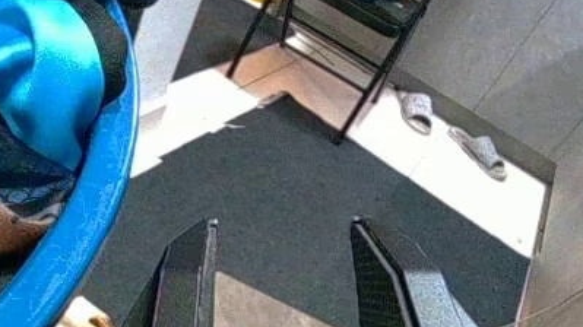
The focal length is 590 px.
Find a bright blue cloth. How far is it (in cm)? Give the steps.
Pixel: (38, 67)
Edge pixels: (0, 112), (86, 24)
Size in pixels = sqrt((86 - 0)**2 + (112 - 24)**2) = 123 px
True size ~ 3.6 cm
Distance from the camera = focal length * true size / size in pixels = 590 * 3.6 / 123 = 17.3 cm
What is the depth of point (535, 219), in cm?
164.2
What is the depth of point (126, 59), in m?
0.186
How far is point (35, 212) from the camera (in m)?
0.171
